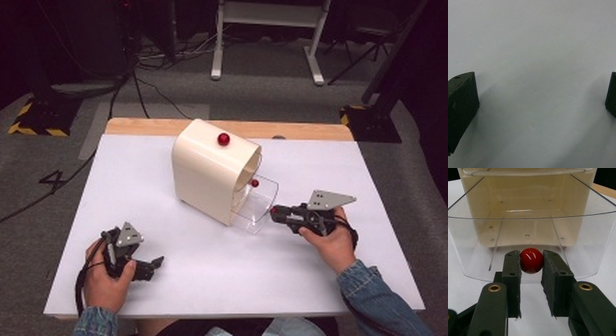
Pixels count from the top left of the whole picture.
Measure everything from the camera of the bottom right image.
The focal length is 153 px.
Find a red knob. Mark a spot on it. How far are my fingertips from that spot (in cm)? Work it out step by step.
Where the fingertips would meet: at (529, 260), depth: about 11.2 cm
Red knob: at (531, 261), depth: about 9.8 cm
Forward = object depth - fingertip depth = 9.8 - 11.2 = -1.4 cm
Right of the fingertips: about 0.0 cm
Down from the fingertips: about 0.0 cm
Distance = sqrt(forward^2 + right^2 + down^2) = sqrt((-1.4)^2 + 0.0^2 + 0.0^2) = 1.4 cm
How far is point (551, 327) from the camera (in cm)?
13.9
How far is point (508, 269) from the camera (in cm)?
7.9
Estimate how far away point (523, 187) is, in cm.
27.9
